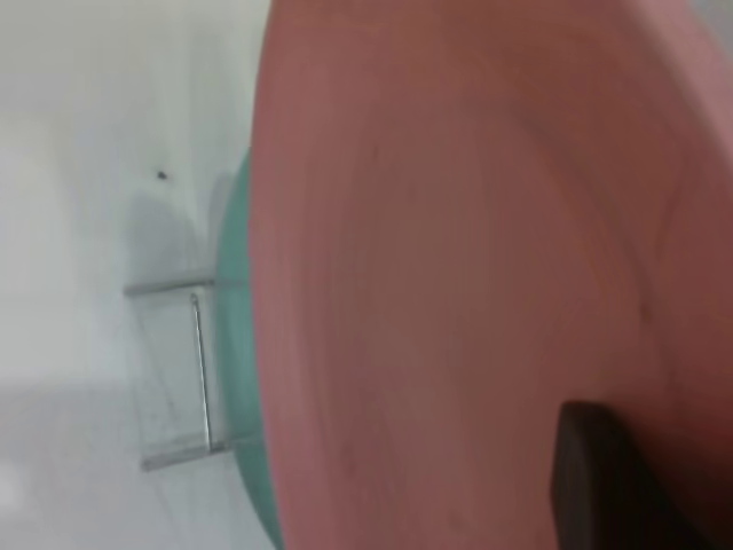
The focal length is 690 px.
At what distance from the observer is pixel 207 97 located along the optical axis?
38.4 cm

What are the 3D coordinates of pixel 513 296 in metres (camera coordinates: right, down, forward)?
(0.035, 0.004, 0.161)

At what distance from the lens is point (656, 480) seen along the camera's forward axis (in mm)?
99

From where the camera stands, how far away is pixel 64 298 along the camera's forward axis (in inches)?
13.13

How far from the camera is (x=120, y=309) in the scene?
345mm

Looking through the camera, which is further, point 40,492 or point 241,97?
point 241,97

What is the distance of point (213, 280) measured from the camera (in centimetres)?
36.8

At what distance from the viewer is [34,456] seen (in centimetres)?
31.7

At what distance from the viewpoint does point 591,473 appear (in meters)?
0.101

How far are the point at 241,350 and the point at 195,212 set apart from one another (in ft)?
0.258

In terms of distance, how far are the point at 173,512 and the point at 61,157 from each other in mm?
182

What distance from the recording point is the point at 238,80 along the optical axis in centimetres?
39.5

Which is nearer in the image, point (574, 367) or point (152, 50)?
point (574, 367)

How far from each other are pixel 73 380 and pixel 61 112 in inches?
5.17

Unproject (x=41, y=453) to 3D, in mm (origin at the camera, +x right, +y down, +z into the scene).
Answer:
(-145, 78, 319)

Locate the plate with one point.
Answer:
(458, 288)

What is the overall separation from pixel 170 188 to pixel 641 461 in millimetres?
308

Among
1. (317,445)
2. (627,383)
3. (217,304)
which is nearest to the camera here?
(627,383)
